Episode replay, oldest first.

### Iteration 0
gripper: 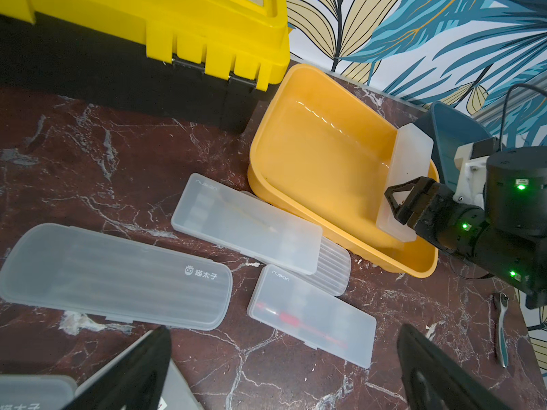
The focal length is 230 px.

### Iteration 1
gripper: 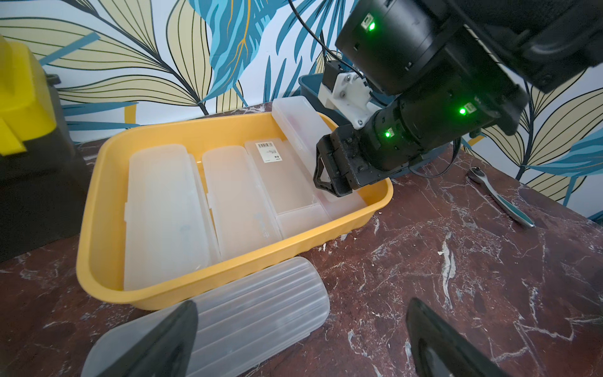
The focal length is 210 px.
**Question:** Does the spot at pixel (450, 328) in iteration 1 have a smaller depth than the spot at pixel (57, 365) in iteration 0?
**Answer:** Yes.

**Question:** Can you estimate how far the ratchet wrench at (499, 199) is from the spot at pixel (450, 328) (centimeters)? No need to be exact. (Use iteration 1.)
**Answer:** 49 centimeters.

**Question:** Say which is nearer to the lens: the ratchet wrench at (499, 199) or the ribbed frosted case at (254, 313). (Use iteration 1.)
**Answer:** The ribbed frosted case.

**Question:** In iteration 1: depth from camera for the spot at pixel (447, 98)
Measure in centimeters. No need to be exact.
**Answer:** 15 centimeters.

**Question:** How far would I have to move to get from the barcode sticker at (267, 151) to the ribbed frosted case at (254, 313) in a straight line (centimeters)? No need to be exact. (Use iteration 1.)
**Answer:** 24 centimeters.

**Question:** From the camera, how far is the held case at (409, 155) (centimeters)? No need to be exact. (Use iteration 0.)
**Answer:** 40 centimeters.

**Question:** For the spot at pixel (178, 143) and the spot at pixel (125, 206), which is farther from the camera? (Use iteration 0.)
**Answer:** The spot at pixel (178, 143).

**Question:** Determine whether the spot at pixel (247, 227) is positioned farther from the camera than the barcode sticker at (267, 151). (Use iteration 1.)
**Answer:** No.

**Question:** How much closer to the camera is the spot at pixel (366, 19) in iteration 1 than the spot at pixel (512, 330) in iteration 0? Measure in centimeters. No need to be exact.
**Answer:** 37 centimeters.

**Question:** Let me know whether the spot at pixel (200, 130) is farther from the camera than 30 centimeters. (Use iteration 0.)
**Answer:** Yes.

